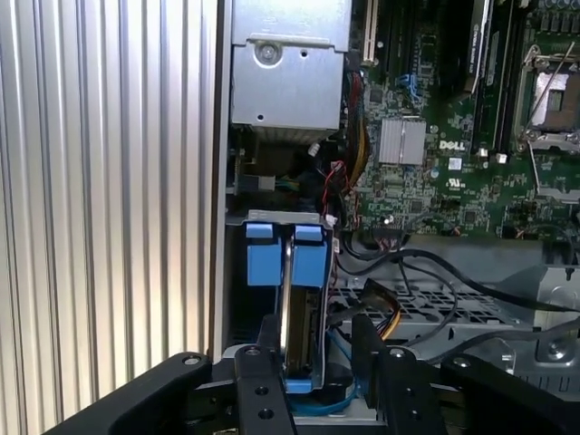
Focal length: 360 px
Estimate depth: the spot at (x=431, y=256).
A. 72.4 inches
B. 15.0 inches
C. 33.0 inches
B
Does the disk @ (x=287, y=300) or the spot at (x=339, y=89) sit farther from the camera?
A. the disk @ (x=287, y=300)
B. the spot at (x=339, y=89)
A
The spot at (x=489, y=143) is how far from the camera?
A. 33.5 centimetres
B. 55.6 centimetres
A
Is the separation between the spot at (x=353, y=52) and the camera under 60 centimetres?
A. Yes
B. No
A
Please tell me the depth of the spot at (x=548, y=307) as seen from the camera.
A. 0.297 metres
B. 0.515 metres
A
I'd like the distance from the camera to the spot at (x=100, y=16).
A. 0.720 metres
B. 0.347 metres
B
